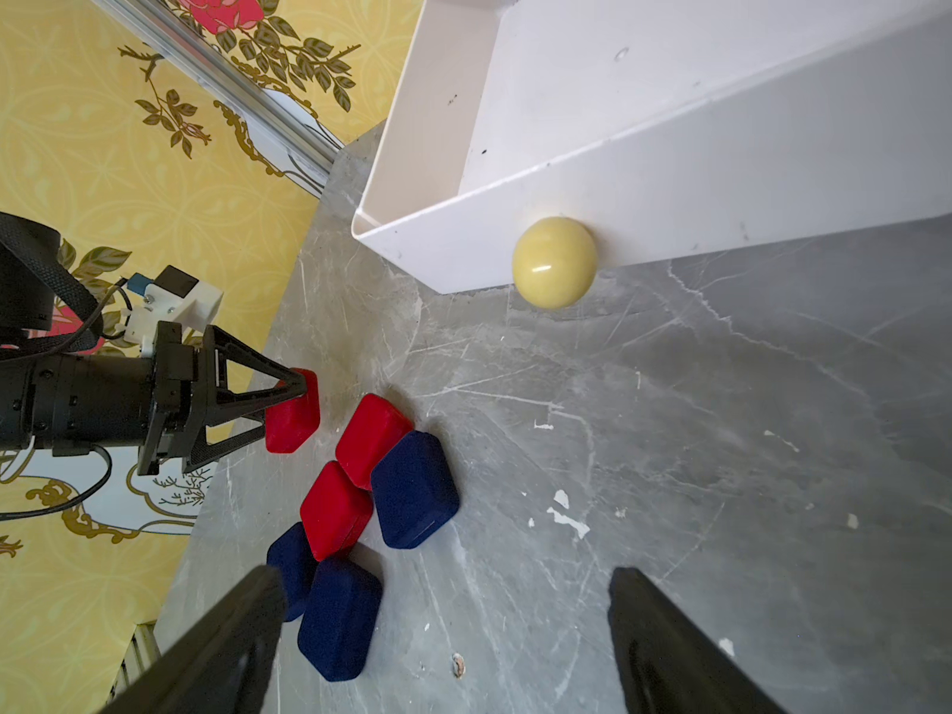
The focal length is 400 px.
**Question:** Set the gripper width for the pale yellow knob: how wide is it?
**Answer:** 2.7 centimeters

